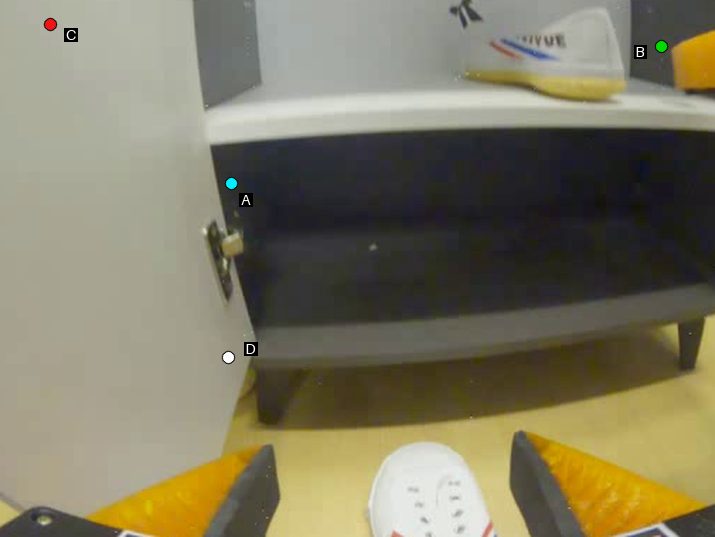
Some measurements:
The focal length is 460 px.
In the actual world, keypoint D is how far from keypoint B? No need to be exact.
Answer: About 585 millimeters, straight-line.
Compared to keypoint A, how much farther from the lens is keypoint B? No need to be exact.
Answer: Estimated 50 millimeters.
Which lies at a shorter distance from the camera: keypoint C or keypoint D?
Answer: Keypoint C is closer.
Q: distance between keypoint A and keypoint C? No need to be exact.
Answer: They're about 220 millimeters apart.
